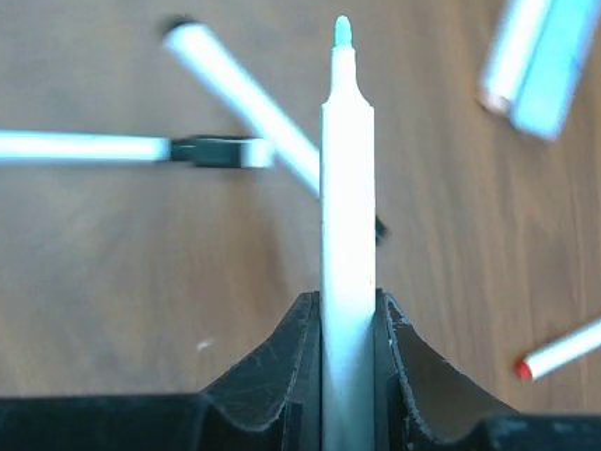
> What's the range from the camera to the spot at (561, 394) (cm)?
27.4 centimetres
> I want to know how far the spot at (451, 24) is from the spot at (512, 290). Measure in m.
0.129 metres
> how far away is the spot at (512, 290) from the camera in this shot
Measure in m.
0.262 metres
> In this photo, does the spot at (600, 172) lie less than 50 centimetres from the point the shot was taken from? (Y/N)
Y
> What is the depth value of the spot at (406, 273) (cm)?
25.2 centimetres
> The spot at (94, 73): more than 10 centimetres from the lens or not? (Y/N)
Y
